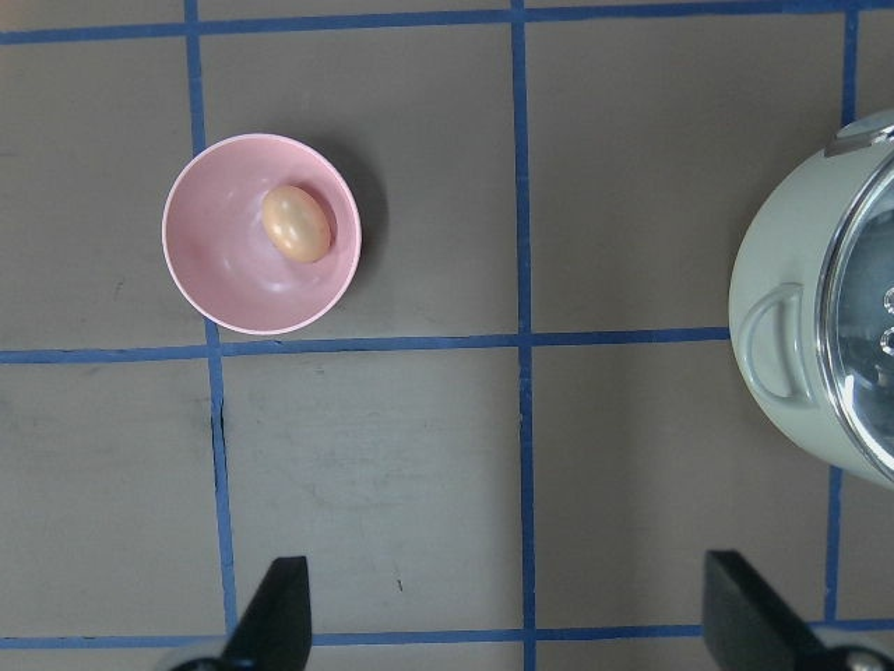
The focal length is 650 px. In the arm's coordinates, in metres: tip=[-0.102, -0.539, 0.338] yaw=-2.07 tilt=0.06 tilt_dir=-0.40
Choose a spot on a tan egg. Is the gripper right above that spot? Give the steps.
Tan egg: at (294, 217)
Spot straight below the gripper: (473, 390)
Offset right in the image ≈ -0.125 m
Offset up in the image ≈ 0.130 m
Image right, in the arm's axes = (cos(yaw), sin(yaw)) = (cos(-2.07), sin(-2.07)) = (-0.479, -0.878)
Image up, in the arm's axes = (-sin(yaw), cos(yaw)) = (0.878, -0.479)
Move = offset right * image right + offset up * image up = -0.125 * (-0.479, -0.878) + 0.130 * (0.878, -0.479) = (0.174, 0.047) m
Target = tip + move = (-0.102, -0.539) + (0.174, 0.047) = (0.072, -0.492) m
Distance to move = sqrt(0.174^2 + 0.047^2) = 0.180 m
Lined up (within 0.02 m)? 0.180 >= 0.02, so no
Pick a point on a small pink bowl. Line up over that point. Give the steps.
Small pink bowl: at (228, 269)
Spot straight below the gripper: (473, 390)
Offset right in the image ≈ -0.181 m
Offset up in the image ≈ 0.096 m
Image right, in the arm's axes = (cos(yaw), sin(yaw)) = (cos(-2.07), sin(-2.07)) = (-0.479, -0.878)
Image up, in the arm's axes = (-sin(yaw), cos(yaw)) = (0.878, -0.479)
Move = offset right * image right + offset up * image up = -0.181 * (-0.479, -0.878) + 0.096 * (0.878, -0.479) = (0.171, 0.113) m
Target = tip + move = (-0.102, -0.539) + (0.171, 0.113) = (0.069, -0.426) m
Distance to move = sqrt(0.171^2 + 0.113^2) = 0.205 m
Already lined up (within 0.02 m)? 0.205 >= 0.02, so no
